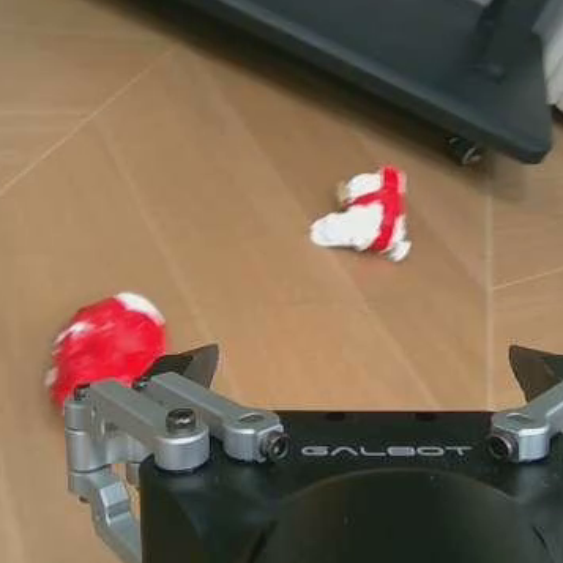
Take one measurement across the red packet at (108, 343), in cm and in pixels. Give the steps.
Real size: about 6.8 cm
Edge pixels: (51, 363), (165, 325)
Apparent size = sqrt((165 - 51)^2 + (363 - 325)^2) = 120 px
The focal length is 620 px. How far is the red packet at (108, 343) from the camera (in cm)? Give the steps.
Distance from the camera = focal length * real size / apparent size = 620 * 6.8 / 120 = 35.1 cm
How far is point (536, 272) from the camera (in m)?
0.65
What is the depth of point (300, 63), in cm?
81.2
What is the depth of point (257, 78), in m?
0.74
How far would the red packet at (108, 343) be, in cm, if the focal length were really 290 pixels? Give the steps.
Distance from the camera = focal length * real size / apparent size = 290 * 6.8 / 120 = 16.4 cm
